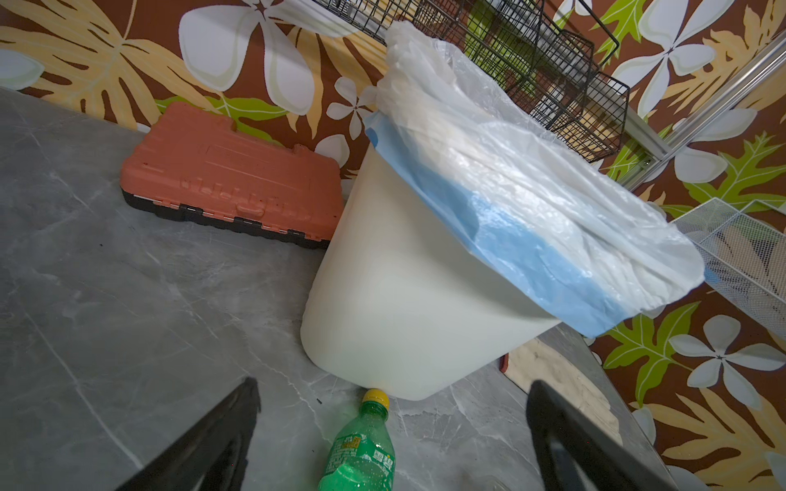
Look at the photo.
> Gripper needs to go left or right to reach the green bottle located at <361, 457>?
Looks like left.
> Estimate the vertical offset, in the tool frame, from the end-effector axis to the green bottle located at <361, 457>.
It's 0.168 m down.
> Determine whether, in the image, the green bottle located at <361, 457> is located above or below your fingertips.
In the image, the green bottle located at <361, 457> is below the fingertips.
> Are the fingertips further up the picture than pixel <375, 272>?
No.
